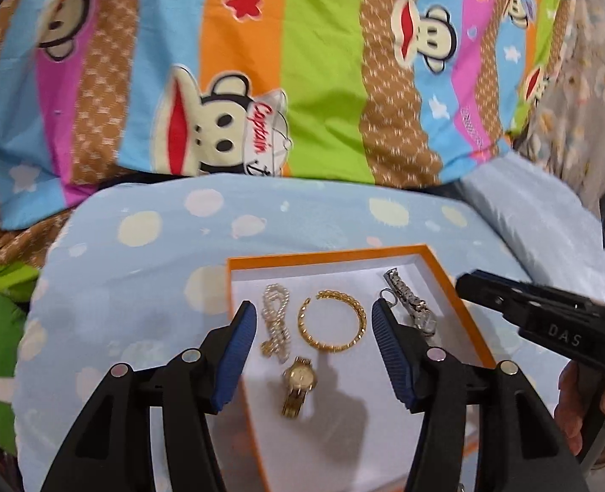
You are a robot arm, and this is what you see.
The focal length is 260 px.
How far would I have to move to get from the gold watch seen at (299, 379) to the striped cartoon-monkey blanket seen at (313, 67) in a straight line? No need to be exact.
=> 418 mm
Which is the more faraway one, the orange box seen at (313, 256) or the striped cartoon-monkey blanket seen at (313, 67)?
=> the striped cartoon-monkey blanket
How far does the camera sit from the gold watch seen at (299, 379)? No need to be exact.
=> 165 mm
Depth check: which is nearer the camera, the spot at pixel (362, 103) or the silver watch seen at (406, 296)?
=> the silver watch seen at (406, 296)
From where this photo was taken, how far away is the cushion seen at (143, 258)? No need to be exact.
=> 217 mm
Given the spot at pixel (98, 140) and the spot at pixel (335, 387), return the one closer to the camera.
=> the spot at pixel (335, 387)
